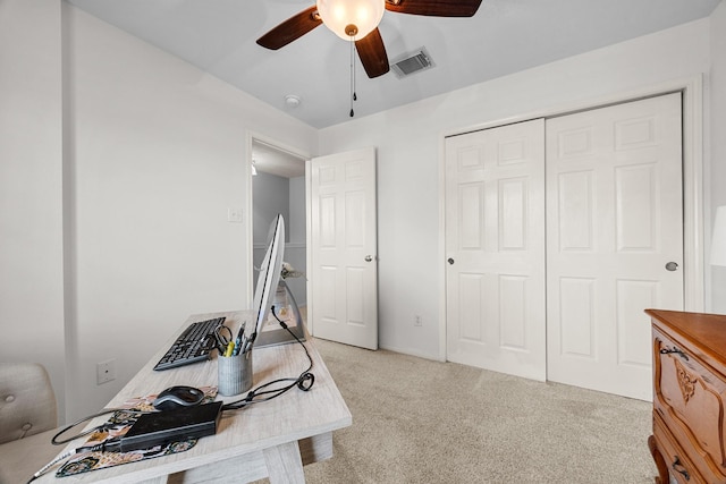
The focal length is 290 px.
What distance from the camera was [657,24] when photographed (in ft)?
5.82

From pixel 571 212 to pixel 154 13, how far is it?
3031 millimetres

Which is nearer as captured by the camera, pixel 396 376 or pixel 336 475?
pixel 336 475

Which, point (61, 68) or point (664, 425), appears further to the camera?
point (61, 68)

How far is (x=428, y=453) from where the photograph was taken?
4.89 ft

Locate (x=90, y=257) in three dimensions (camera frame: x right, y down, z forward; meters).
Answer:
(-1.57, 0.09, 1.65)

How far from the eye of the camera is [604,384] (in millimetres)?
2049

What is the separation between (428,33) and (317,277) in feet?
8.12

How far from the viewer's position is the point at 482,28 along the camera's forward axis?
180cm

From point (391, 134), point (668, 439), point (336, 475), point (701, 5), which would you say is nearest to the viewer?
point (668, 439)

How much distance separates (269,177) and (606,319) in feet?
15.8

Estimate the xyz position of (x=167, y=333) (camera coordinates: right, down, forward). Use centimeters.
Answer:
(-136, 64, 198)

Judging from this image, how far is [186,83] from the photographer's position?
212 centimetres

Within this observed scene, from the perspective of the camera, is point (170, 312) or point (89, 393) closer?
point (89, 393)

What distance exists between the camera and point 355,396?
2.05 meters

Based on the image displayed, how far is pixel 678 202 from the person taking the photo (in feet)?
6.02

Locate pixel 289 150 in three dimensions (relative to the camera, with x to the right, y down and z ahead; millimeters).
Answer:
(-769, -966, 3002)

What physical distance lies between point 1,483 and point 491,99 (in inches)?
126

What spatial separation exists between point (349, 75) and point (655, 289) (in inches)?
105

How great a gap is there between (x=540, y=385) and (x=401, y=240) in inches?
63.6

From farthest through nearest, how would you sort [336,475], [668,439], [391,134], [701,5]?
[391,134]
[701,5]
[336,475]
[668,439]

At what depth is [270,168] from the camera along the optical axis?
4.60m

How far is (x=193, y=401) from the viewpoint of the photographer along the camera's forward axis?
26.3 inches
